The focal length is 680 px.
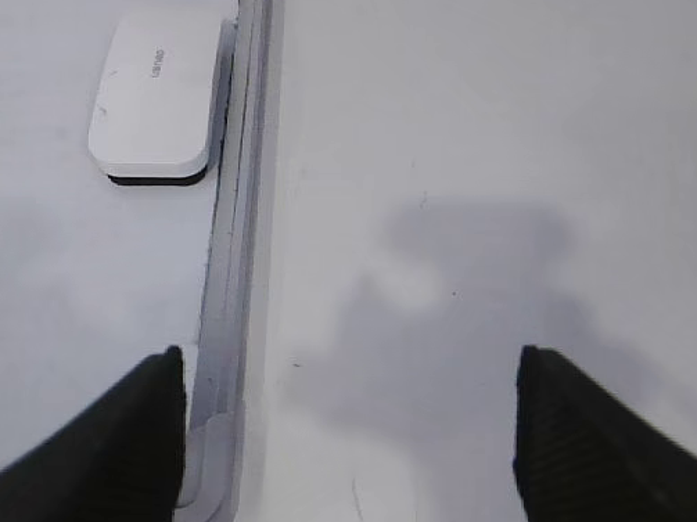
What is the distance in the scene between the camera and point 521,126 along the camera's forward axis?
1.388ft

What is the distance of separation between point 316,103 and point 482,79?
111 mm

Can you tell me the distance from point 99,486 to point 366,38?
425 millimetres

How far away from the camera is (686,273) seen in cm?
36.8

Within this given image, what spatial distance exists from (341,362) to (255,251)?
0.080m

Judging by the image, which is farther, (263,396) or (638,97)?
(638,97)

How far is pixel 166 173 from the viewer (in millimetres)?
360

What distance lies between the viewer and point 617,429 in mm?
88

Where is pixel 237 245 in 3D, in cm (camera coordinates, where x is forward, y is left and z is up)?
(36.1, 5.9, 0.8)

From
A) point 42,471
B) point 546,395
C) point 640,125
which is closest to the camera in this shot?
point 42,471

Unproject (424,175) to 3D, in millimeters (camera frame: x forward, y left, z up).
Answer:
(400, -45, 51)

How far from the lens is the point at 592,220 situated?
0.385 meters

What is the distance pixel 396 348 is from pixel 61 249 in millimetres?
179

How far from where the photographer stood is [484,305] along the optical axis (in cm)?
35.3

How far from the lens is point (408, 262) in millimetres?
367

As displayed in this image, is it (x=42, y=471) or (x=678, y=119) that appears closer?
(x=42, y=471)

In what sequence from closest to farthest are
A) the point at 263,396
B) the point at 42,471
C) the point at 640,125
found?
the point at 42,471, the point at 263,396, the point at 640,125

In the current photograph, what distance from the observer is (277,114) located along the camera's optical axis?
1.390 feet

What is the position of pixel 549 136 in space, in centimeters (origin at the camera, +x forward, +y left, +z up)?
(41.9, -12.4, 7.7)

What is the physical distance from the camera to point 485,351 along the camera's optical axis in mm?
339

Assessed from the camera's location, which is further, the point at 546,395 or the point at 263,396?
the point at 263,396

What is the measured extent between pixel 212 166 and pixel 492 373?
0.618 feet

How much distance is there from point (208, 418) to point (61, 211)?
14.7cm
